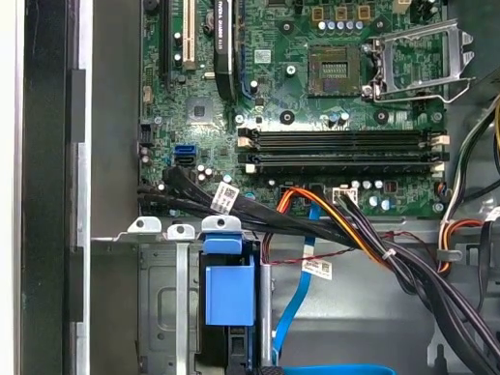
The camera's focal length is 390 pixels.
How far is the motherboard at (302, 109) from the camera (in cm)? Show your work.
Actual size ≈ 24.5 cm
Endpoints: (141, 109), (444, 109)
Size in the image = 444 - 141 = 303 px
Distance from the camera = focal length × actual size / size in the image = 390 × 24.5 / 303 = 31.5 cm
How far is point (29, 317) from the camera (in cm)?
15.7
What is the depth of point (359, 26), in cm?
30.9
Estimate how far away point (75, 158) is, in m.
0.163
